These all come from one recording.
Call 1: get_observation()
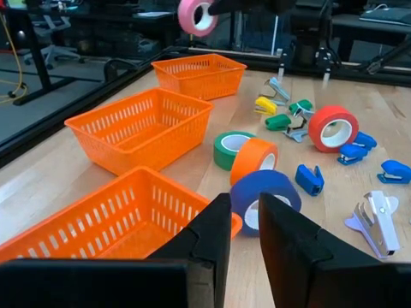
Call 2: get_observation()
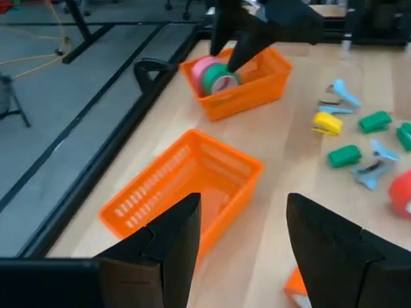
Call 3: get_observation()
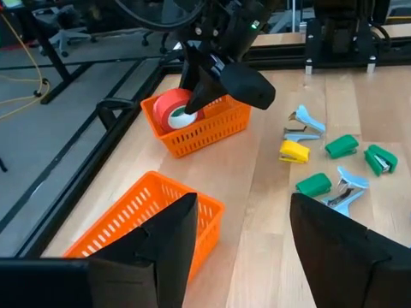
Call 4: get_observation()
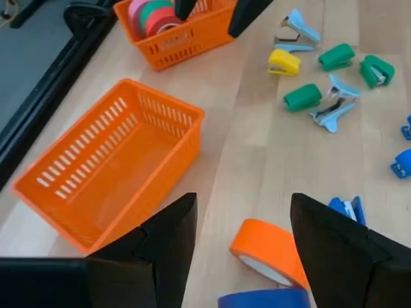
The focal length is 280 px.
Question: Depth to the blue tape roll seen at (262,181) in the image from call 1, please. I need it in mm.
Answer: 235

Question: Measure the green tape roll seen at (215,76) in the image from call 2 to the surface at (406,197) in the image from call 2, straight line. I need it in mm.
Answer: 293

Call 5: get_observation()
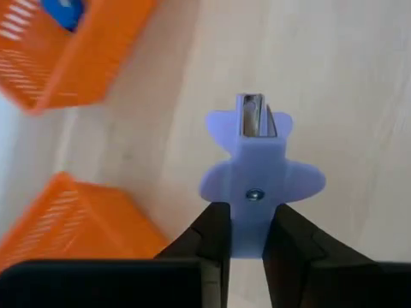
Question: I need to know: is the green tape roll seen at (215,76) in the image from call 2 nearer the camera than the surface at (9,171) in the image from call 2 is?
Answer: Yes

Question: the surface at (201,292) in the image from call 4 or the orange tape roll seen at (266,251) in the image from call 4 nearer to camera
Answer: orange tape roll seen at (266,251) in the image from call 4

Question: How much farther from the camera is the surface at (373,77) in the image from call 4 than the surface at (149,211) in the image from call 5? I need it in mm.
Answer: 90

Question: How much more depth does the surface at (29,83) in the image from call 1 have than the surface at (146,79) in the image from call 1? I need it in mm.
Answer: 2314

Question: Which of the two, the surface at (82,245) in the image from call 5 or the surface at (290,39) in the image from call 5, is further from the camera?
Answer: surface at (82,245) in the image from call 5

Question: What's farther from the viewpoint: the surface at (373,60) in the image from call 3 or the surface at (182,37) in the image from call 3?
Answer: surface at (373,60) in the image from call 3

